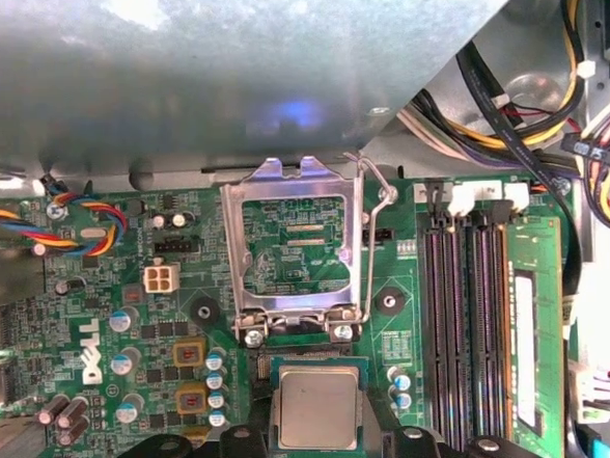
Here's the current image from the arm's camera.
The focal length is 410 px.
<question>What's the range from the camera to the surface at 188,357, in cm? Use a full sentence.</question>
<answer>Along the camera's viewing axis, the surface at 188,357 is 15.8 cm out.</answer>
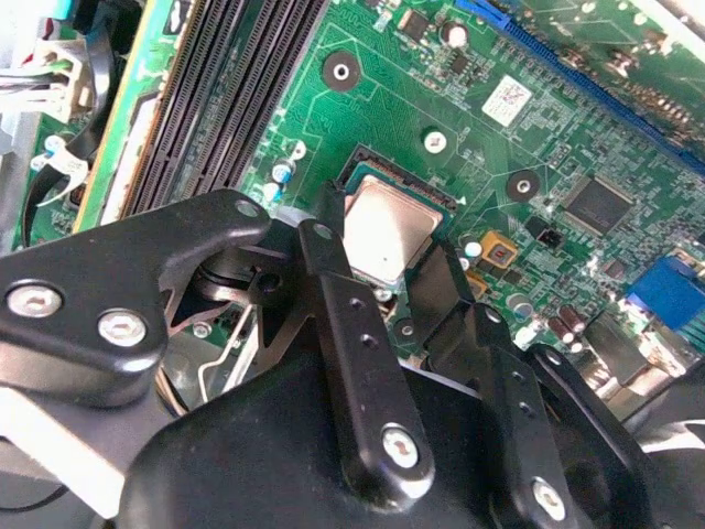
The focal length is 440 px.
<question>What's the range from the camera to the cpu located at 387,226, in cm? Use a full sentence.</question>
<answer>Along the camera's viewing axis, the cpu located at 387,226 is 14.8 cm out.</answer>
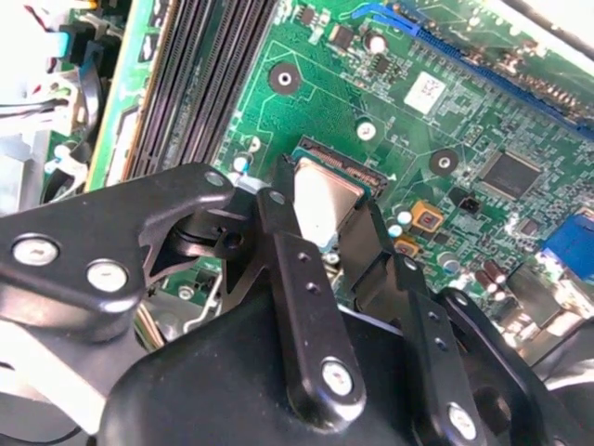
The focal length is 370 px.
<question>What's the range from the camera to the cpu located at 325,207, in cm? Use a full sentence.</question>
<answer>Along the camera's viewing axis, the cpu located at 325,207 is 15.1 cm out.</answer>
